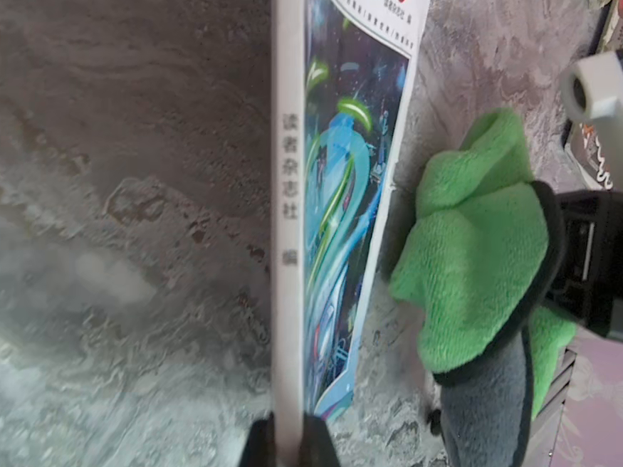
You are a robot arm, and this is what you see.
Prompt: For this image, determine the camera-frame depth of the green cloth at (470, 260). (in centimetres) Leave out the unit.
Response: 24.5

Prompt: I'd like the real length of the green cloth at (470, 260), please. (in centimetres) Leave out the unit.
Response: 13.8

